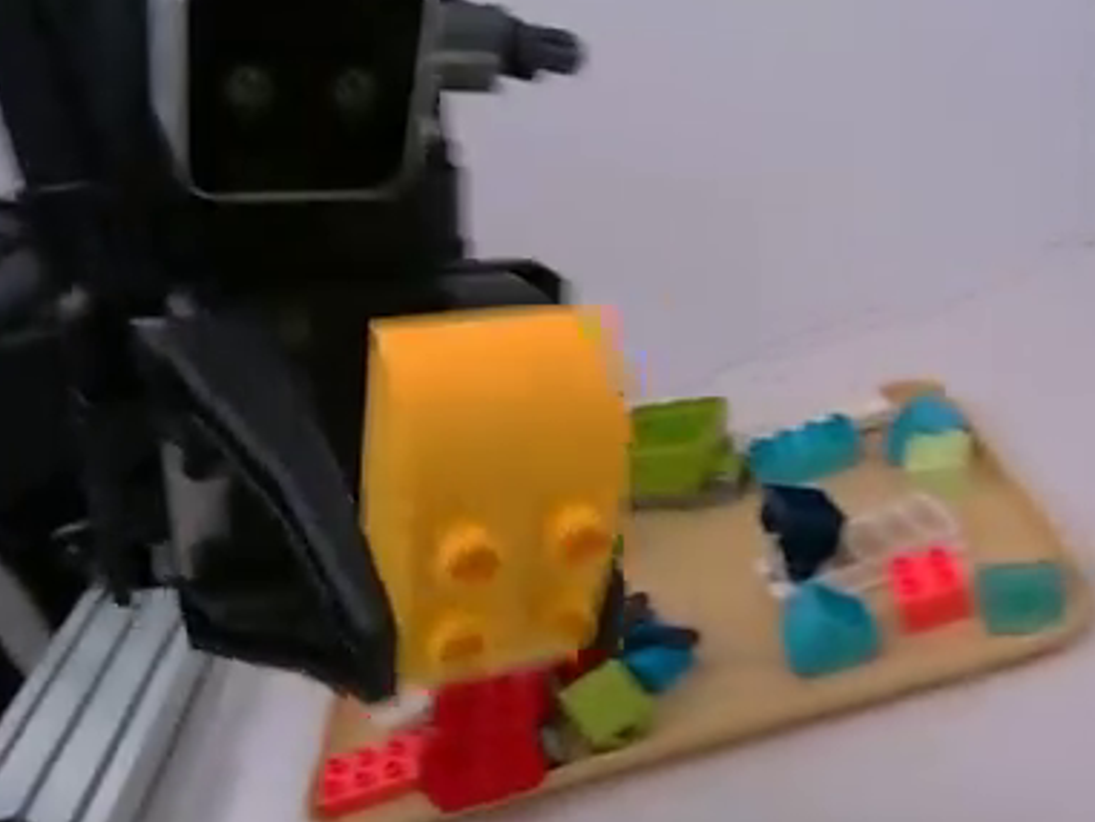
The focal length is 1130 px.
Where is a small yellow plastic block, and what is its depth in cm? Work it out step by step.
Position in the image: (498, 415)
Edge pixels: (495, 311), (495, 671)
Span in pixels = 671 - 311 = 360 px
Physical span ≈ 5.1 cm
Depth = focal length × physical span / span in pixels = 1130 × 5.1 / 360 = 16.0 cm
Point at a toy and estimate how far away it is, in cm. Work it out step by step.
Position in the image: (829, 630)
Edge pixels: (784, 636), (874, 618)
Span in pixels = √((874 - 784)² + (636 - 618)²) = 92 px
Physical span ≈ 4.1 cm
Depth = focal length × physical span / span in pixels = 1130 × 4.1 / 92 = 50.4 cm
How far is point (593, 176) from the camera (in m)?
0.775
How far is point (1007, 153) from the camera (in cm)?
77.4
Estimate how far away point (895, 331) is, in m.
0.795
